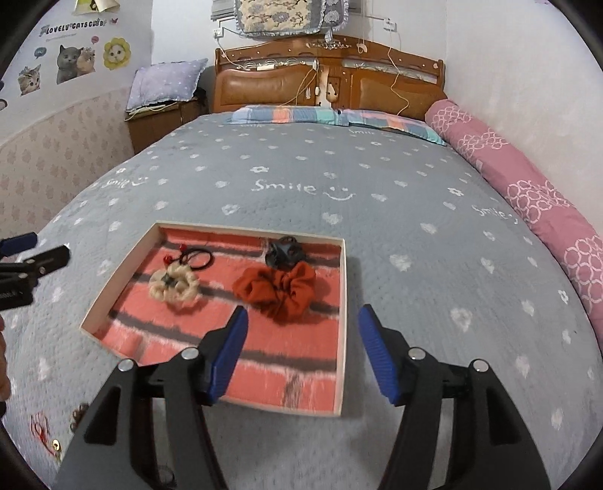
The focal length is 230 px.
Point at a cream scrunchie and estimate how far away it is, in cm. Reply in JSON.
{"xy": [187, 283], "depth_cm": 28.5}
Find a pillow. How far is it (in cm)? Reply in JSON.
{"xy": [377, 120], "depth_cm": 117.7}
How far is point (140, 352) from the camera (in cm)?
21.3
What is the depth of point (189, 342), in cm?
23.7
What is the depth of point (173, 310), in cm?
26.8
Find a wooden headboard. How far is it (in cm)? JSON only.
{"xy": [275, 72], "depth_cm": 133.7}
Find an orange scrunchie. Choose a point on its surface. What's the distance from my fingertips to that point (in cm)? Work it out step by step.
Where the fingertips would meet: pixel (304, 311), depth ≈ 12.9 cm
Orange scrunchie: pixel (281, 295), depth ≈ 26.0 cm
Forward = object depth - fingertip depth = 26.0 - 12.9 = 13.1 cm
Right of the fingertips ≈ -2.4 cm
Down from the fingertips ≈ 1.8 cm
Straight-line distance = √(forward² + right² + down²) = √(13.1² + (-2.4)² + 1.8²) = 13.4 cm
